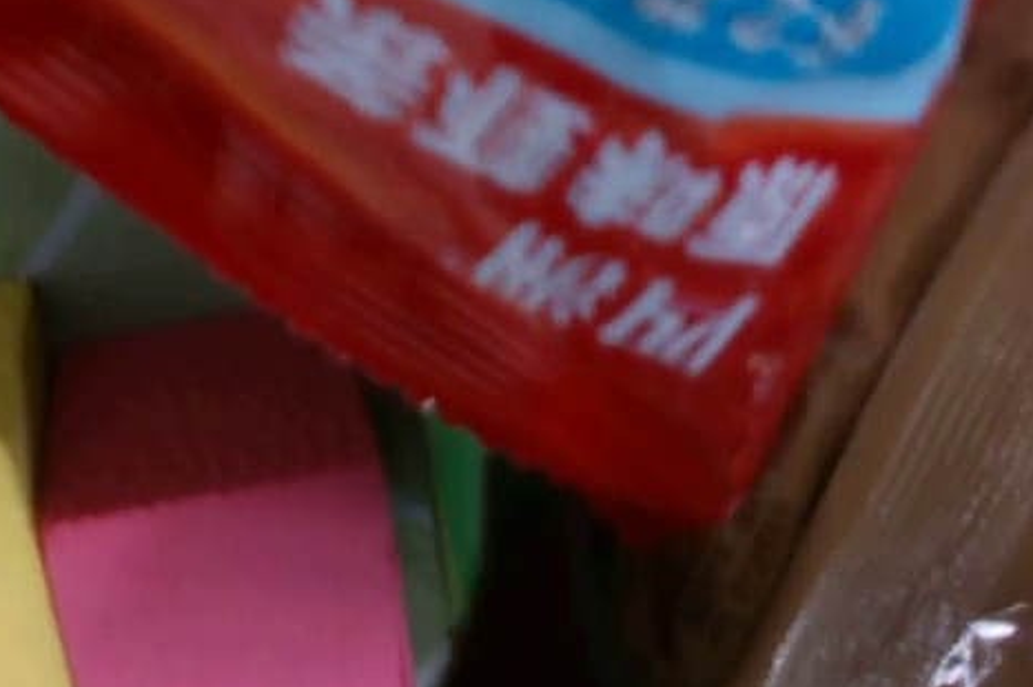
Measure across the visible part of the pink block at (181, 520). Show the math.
Actual size ≈ 3.7 cm
Edge pixels: (38, 520), (397, 520)
Apparent size = 397 - 38 = 359 px
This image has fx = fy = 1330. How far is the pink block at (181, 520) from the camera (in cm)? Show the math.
Depth = focal length · actual size / apparent size = 1330 · 3.7 / 359 = 13.7 cm
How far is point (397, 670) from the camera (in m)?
0.146
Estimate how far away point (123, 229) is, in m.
0.157
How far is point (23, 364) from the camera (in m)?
0.141
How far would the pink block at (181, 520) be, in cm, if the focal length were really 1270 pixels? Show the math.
Depth = focal length · actual size / apparent size = 1270 · 3.7 / 359 = 13.1 cm
